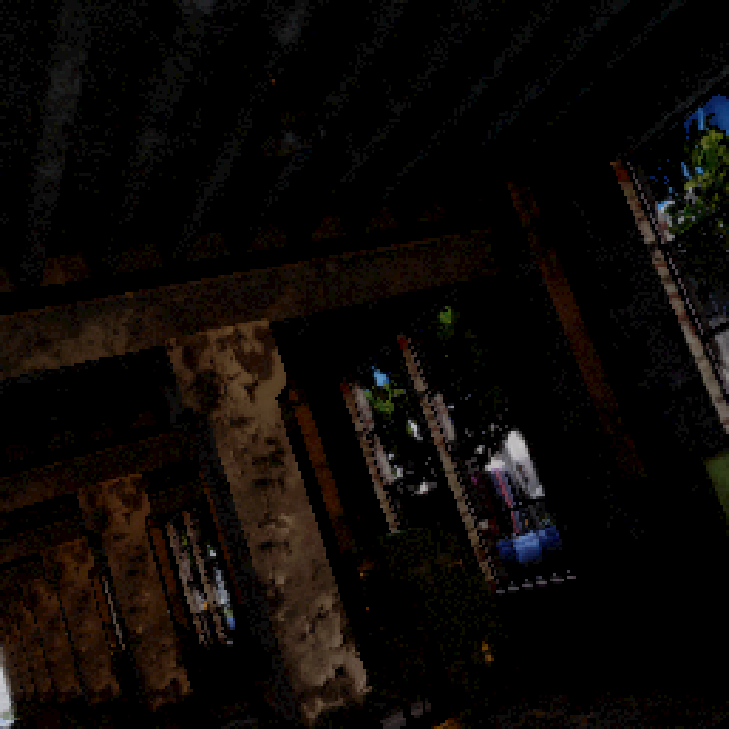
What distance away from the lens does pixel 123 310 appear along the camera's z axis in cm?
693

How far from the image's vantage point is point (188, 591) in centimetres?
2343

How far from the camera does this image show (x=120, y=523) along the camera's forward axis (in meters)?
12.3

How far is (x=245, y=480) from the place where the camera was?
686cm

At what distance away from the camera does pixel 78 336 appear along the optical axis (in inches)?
268

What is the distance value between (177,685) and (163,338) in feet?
21.4

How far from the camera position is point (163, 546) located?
2426 centimetres

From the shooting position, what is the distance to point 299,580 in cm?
679

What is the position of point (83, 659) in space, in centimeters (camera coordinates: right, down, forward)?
(-498, 527, 1727)

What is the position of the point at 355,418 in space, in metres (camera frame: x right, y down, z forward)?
(-0.07, 0.71, 12.58)

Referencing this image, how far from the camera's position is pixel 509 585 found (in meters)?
10.2

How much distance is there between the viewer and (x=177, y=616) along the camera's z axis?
23878mm

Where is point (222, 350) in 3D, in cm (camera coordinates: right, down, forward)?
(-106, -13, 710)
